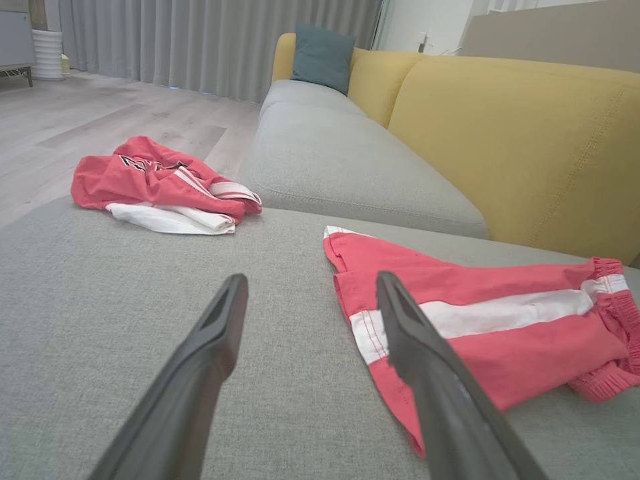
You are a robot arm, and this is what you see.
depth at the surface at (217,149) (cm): 187.3
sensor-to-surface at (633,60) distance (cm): 83.0
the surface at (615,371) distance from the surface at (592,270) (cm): 11.8
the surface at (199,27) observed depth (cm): 318.9
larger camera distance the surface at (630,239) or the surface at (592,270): surface at (630,239)
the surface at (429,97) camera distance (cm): 125.0
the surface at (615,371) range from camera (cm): 23.8
